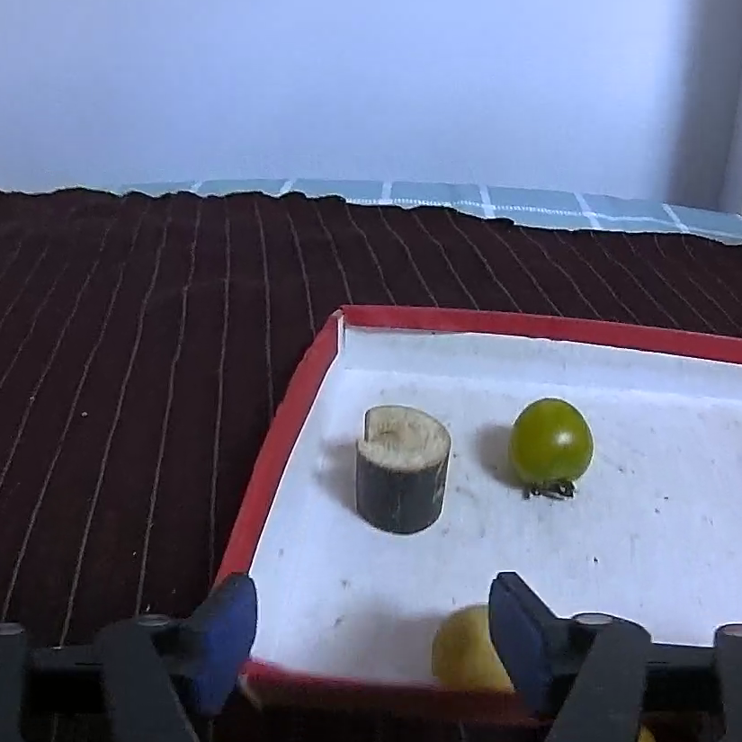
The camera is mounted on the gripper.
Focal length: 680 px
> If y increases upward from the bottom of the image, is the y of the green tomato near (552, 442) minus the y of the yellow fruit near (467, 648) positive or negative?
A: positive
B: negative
A: positive
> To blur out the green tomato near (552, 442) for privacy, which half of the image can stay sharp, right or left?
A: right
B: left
B: left
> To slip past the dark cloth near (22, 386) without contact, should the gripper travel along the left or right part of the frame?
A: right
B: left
A: right
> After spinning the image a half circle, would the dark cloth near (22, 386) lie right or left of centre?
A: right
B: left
A: right
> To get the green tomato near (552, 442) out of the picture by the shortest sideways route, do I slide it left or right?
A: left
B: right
B: right
